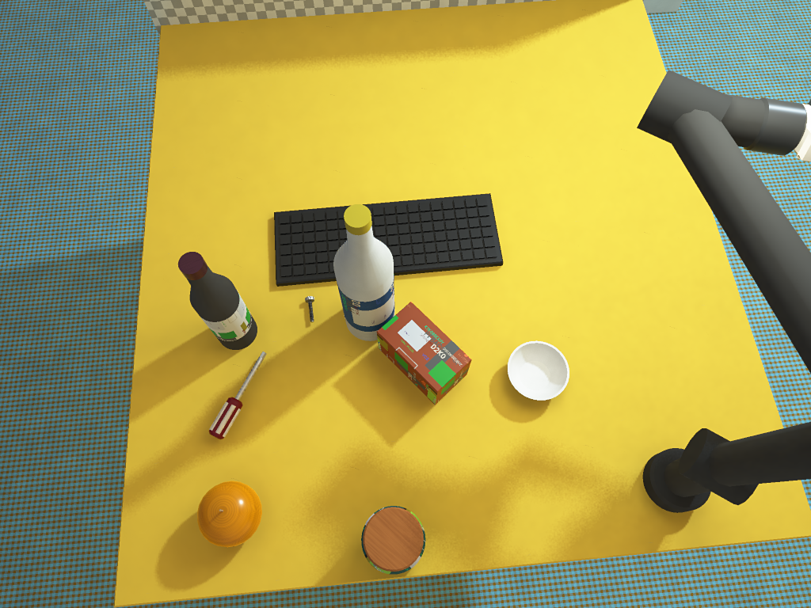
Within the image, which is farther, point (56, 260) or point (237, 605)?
point (56, 260)

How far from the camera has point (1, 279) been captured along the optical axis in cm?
179.0

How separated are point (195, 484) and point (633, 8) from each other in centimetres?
116.4

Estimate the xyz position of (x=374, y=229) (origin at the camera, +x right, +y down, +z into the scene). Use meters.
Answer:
(-0.050, -0.119, 1.011)

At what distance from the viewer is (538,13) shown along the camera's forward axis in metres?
1.218

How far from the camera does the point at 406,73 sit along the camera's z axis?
1158 millimetres

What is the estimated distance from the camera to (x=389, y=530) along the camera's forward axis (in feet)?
2.402

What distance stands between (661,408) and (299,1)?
0.958 m

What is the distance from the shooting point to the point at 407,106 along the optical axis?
1127mm

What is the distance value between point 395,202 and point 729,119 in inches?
20.91

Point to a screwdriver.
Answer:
(233, 406)

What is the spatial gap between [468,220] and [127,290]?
1175 millimetres

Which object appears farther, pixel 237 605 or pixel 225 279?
pixel 237 605

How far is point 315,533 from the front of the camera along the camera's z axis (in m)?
0.843

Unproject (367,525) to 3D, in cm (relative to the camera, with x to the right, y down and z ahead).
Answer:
(-4.5, 25.9, 73.5)

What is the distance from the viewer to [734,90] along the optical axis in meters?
2.073

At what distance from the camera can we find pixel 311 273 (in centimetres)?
97.7

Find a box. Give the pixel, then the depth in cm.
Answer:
(423,352), 86.8 cm

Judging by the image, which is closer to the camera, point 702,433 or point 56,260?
point 702,433
